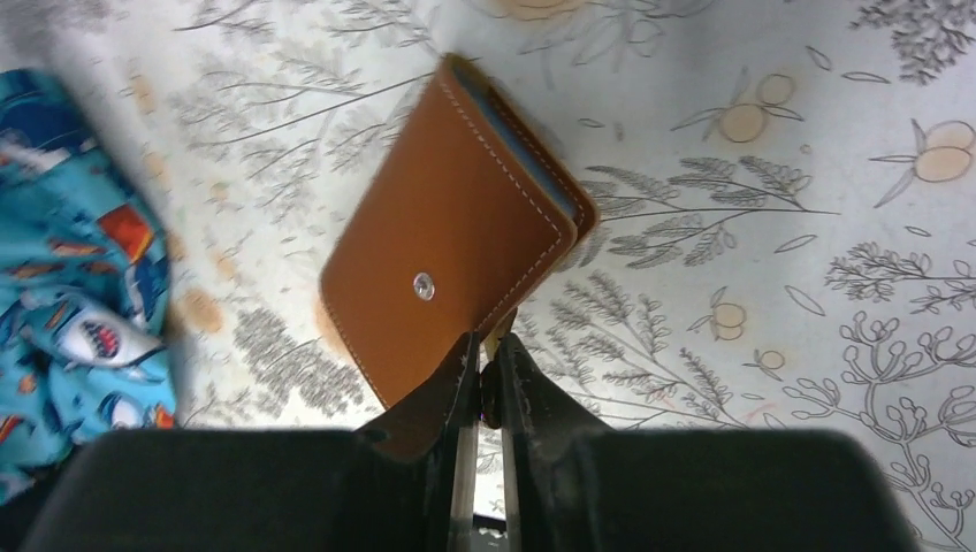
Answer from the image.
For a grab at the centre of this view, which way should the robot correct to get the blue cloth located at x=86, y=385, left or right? left
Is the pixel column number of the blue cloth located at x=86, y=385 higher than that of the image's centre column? no
